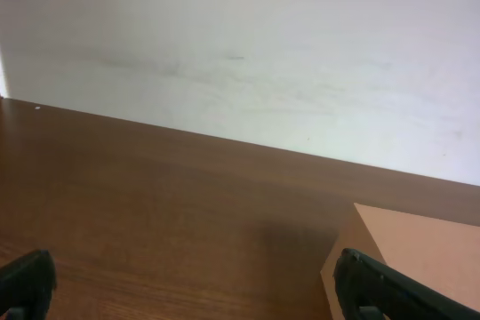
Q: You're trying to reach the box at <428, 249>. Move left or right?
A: right
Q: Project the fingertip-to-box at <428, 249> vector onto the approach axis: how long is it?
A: 114 millimeters
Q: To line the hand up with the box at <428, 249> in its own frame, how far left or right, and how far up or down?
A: right by 195 millimeters and down by 102 millimeters
